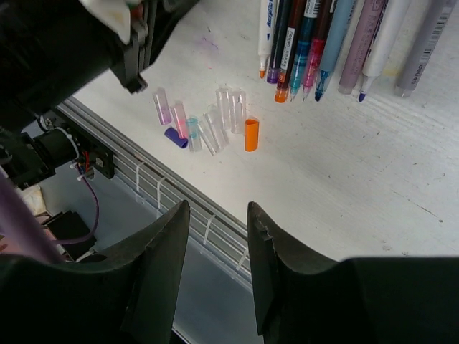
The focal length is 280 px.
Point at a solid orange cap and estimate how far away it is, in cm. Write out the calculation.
Pixel: (252, 125)
Edges: (252, 119), (252, 150)
Size in pixels = 150 − 119 = 31 px
True size ≈ 3.1 cm
Depth = focal length × true size / size in pixels = 280 × 3.1 / 31 = 28.0 cm
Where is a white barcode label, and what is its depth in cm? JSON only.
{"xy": [290, 31], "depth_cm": 20.2}
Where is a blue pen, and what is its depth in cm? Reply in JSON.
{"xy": [332, 51], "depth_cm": 19.3}
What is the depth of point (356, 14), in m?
0.181
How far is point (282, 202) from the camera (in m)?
0.305
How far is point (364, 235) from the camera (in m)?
0.264
